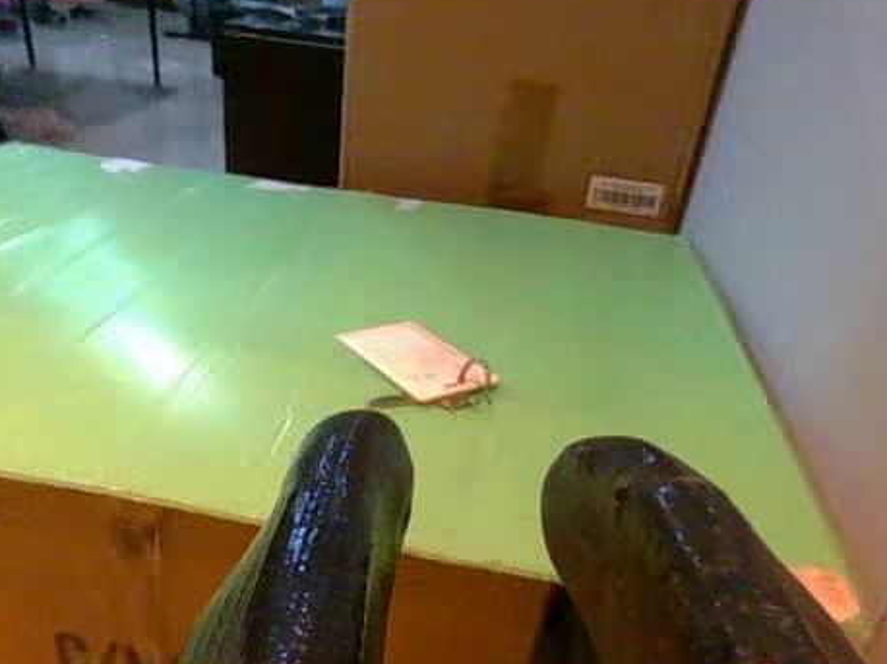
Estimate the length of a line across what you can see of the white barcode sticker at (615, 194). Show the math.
Actual size ≈ 7.3 cm
Endpoints: (587, 190), (665, 202)
Size in pixels = √((665 - 587)² + (202 - 190)²) = 79 px
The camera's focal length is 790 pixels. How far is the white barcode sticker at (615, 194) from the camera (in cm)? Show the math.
Depth = focal length × actual size / size in pixels = 790 × 7.3 / 79 = 73.0 cm
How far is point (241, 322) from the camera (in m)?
0.446
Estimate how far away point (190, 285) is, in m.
0.483
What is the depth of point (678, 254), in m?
0.651
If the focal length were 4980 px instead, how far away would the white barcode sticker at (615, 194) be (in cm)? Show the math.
Depth = focal length × actual size / size in pixels = 4980 × 7.3 / 79 = 460.2 cm
